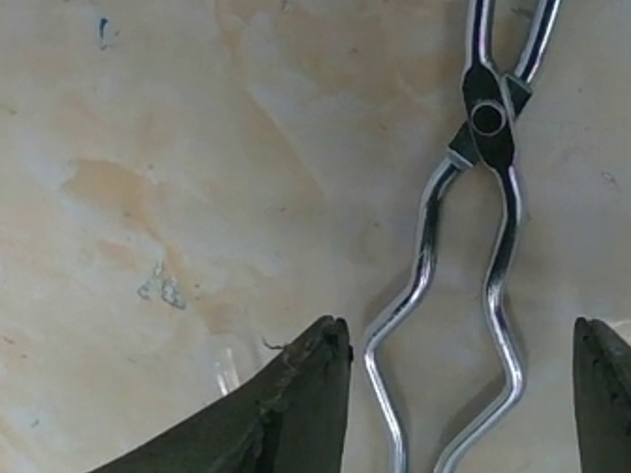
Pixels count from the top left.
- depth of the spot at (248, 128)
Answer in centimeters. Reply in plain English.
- Measured from the camera, the spot at (248, 128) is 16.6 centimeters away.
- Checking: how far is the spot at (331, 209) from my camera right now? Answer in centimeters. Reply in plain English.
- Measured from the camera, the spot at (331, 209) is 16.6 centimeters away.
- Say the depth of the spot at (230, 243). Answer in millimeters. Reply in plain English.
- The distance from the camera to the spot at (230, 243) is 179 millimeters.
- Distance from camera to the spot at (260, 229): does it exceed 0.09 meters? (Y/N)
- Y
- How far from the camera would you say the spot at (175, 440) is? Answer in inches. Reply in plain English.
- The estimated depth of the spot at (175, 440) from the camera is 3.7 inches.
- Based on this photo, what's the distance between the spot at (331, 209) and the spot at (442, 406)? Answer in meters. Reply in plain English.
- A string stretched from the spot at (331, 209) to the spot at (442, 406) would measure 0.049 meters.
